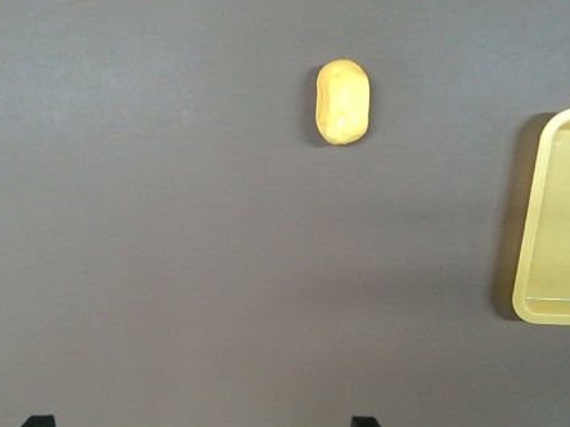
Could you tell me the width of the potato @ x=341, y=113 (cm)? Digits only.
5.7
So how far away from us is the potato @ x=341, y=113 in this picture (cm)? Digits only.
55.1
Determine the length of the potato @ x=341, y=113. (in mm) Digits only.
92
